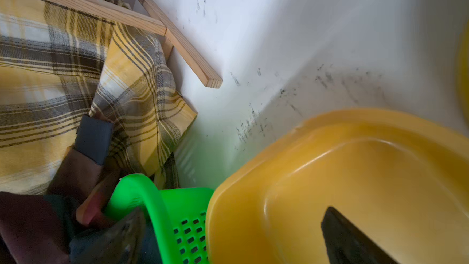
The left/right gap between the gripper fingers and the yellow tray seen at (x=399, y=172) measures 106 mm right.
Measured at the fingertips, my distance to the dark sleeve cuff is 239 mm.
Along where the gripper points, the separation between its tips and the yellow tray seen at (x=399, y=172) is 25 mm.
